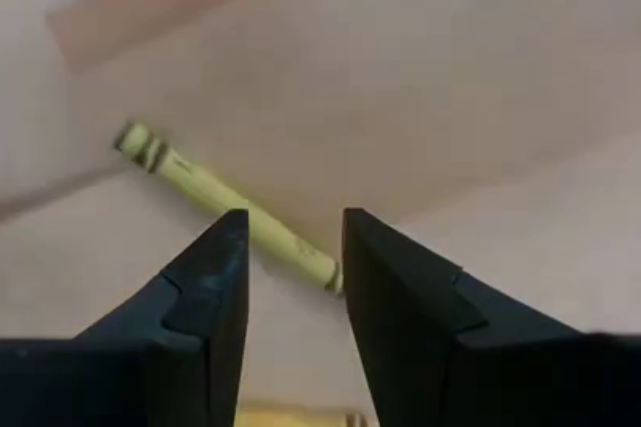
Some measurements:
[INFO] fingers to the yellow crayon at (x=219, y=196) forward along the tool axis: 2.4 centimeters
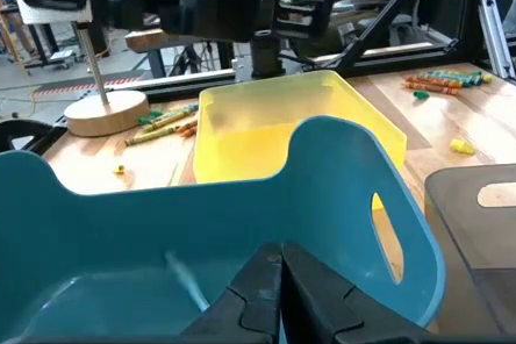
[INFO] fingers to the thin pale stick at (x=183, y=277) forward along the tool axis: 16.7 centimeters
